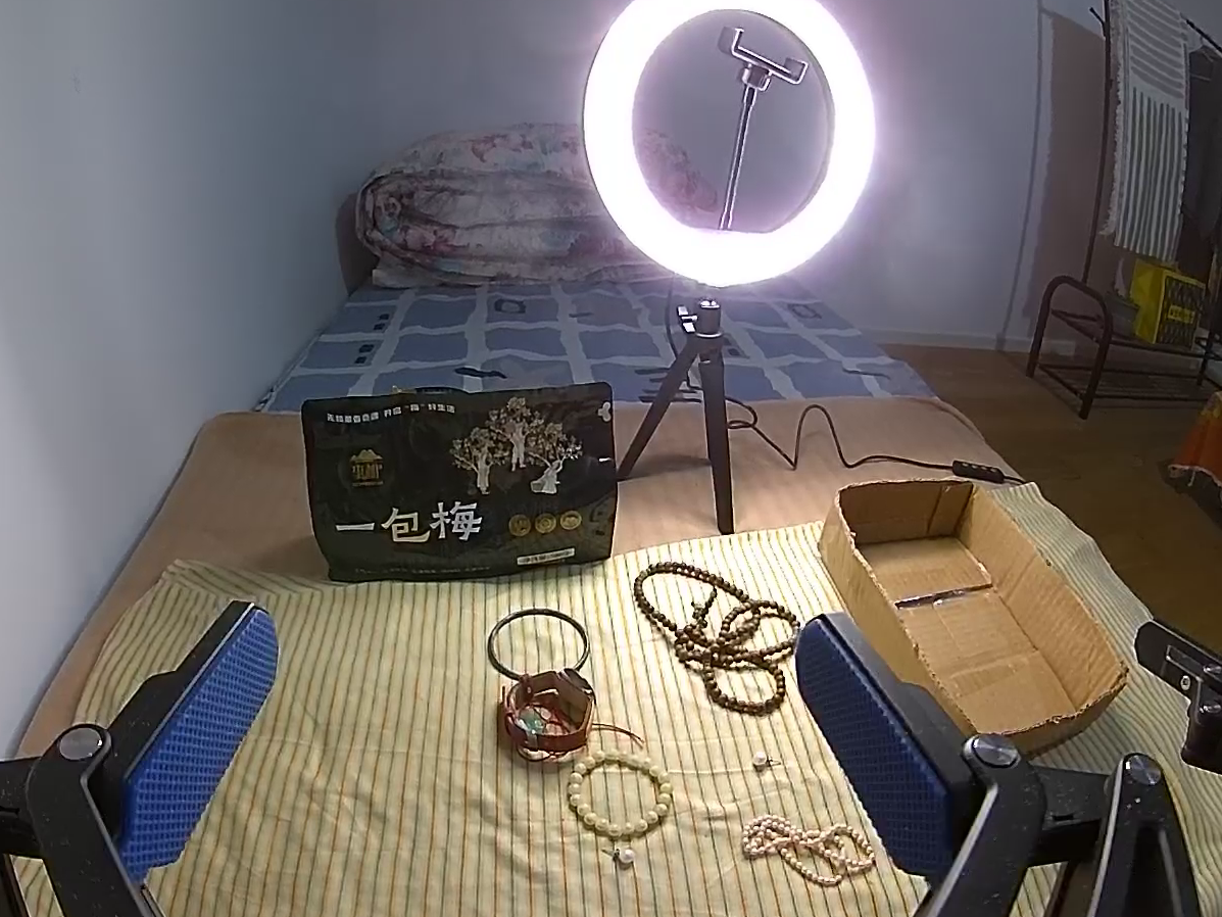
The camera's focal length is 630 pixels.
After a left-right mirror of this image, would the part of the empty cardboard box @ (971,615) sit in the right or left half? left
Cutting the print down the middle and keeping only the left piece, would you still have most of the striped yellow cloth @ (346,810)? yes
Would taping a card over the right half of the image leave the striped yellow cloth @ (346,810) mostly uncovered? yes
